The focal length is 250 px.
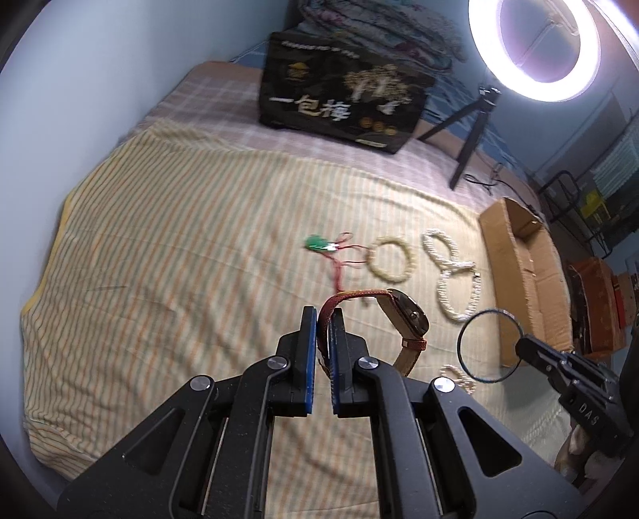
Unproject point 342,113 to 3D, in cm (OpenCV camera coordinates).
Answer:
(3.2, -19.6, 31.0)

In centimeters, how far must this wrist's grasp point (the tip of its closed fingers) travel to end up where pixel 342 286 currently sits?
11.2

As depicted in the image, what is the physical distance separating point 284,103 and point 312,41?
98 mm

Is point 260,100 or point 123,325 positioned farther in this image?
point 260,100

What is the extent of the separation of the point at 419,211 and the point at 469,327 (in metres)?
0.168

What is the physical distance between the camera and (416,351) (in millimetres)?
119

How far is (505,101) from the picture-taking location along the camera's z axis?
1117 mm

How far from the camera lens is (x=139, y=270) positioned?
188 mm

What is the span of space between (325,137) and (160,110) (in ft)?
0.912

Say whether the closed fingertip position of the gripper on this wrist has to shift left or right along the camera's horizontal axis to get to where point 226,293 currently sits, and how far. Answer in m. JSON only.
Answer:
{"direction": "left", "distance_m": 0.083}

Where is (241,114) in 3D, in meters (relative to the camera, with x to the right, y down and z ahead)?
(-0.122, -0.213, 0.324)

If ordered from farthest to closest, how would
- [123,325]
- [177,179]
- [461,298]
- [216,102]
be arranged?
[216,102] → [461,298] → [177,179] → [123,325]

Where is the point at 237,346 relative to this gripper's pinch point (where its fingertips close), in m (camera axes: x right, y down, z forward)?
(-0.070, 0.045, 0.059)

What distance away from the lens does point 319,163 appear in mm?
306

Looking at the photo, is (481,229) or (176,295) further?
(481,229)

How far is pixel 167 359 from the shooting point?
0.165 metres

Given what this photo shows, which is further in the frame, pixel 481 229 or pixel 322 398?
pixel 481 229

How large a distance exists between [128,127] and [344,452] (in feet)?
1.635

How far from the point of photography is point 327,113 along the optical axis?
307 millimetres

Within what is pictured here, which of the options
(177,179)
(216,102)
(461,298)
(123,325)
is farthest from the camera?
(216,102)

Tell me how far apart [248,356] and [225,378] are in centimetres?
2.8

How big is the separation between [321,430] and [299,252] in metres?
0.171

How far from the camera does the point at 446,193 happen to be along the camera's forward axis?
36.2cm

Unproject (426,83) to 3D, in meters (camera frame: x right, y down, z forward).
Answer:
(0.148, -0.235, 0.261)

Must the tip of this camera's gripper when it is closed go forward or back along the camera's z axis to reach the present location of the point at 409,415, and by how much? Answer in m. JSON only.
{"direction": "back", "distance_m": 0.081}

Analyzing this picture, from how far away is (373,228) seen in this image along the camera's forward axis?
284mm

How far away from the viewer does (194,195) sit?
0.778 ft
